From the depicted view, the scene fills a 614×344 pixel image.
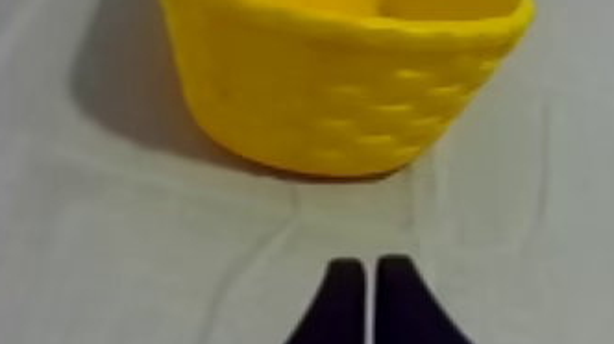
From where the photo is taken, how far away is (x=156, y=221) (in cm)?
35.0

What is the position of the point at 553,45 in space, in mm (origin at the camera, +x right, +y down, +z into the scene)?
(201, -104, 556)

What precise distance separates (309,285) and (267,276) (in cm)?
2.1

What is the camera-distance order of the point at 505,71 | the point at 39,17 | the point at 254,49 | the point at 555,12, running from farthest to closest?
the point at 555,12, the point at 505,71, the point at 39,17, the point at 254,49

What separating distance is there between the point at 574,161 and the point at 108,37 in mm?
315

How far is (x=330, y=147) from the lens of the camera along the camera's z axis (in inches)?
14.28

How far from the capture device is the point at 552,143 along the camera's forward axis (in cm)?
45.8

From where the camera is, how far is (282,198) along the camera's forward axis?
1.232 ft

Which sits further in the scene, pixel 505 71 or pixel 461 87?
pixel 505 71

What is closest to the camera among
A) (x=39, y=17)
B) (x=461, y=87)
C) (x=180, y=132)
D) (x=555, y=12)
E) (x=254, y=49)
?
(x=254, y=49)

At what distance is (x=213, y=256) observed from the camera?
1.119 ft

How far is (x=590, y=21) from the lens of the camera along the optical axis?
605 millimetres

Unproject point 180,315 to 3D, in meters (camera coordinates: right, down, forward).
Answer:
(-0.057, 0.064, 0.313)

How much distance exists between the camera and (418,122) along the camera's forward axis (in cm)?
36.0

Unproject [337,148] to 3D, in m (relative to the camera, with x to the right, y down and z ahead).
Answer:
(0.015, -0.012, 0.363)

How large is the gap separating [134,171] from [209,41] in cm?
9.1

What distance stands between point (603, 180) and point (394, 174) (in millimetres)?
147

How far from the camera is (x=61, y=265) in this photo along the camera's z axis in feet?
1.05

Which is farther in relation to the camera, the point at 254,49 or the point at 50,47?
the point at 50,47

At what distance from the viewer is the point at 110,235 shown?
0.34 m

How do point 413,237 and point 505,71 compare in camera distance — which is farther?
point 505,71

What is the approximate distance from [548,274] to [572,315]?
2.8cm

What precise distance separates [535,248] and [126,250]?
8.62 inches
